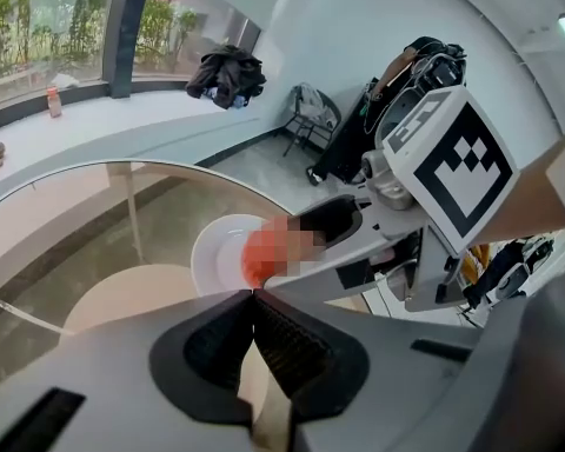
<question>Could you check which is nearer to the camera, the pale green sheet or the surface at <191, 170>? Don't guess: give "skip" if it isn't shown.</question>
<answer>skip</answer>
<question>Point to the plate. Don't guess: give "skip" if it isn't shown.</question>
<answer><221, 253></answer>
